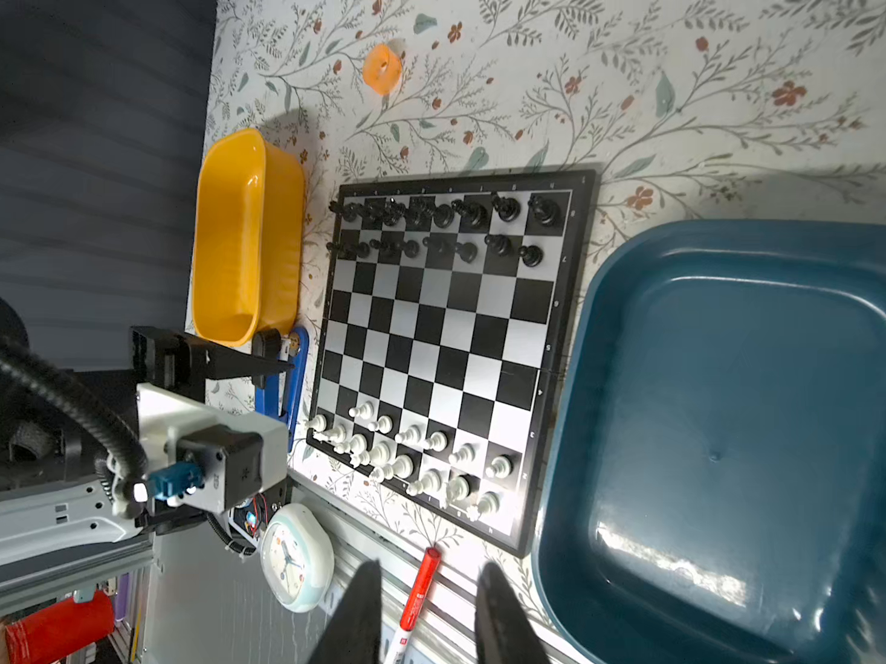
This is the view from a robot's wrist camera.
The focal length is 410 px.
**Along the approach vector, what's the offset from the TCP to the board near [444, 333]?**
27.6 centimetres

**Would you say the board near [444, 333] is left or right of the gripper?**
right

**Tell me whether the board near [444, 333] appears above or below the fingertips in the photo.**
above

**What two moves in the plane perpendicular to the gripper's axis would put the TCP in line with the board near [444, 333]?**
1.6 centimetres to the right and 6.4 centimetres down

